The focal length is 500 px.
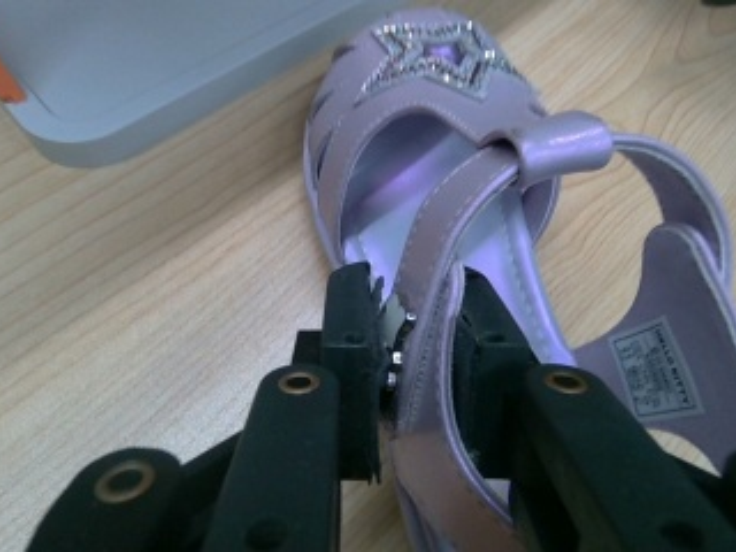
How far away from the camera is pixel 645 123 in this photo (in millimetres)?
194

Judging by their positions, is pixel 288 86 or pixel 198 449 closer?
pixel 198 449

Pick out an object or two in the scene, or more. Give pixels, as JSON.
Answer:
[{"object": "insole", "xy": [477, 242]}]

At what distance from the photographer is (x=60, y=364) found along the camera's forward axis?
13.1 centimetres

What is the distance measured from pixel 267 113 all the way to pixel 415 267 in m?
0.118

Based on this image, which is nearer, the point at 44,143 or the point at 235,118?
the point at 44,143

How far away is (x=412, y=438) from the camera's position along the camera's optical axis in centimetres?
8.4

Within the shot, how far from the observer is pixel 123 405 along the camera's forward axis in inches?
5.05

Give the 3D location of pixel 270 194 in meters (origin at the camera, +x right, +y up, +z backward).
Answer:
(-0.032, 0.027, -0.163)

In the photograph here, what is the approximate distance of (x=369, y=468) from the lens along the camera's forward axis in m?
0.077

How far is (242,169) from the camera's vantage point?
0.167 m

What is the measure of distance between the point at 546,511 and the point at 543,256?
0.108 m

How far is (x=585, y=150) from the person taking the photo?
0.254 ft

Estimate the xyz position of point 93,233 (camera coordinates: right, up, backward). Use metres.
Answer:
(-0.085, 0.013, -0.150)

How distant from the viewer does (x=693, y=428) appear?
9.4cm

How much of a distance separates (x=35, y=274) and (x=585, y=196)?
17.7 centimetres

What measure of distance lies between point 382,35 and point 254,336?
0.091 meters
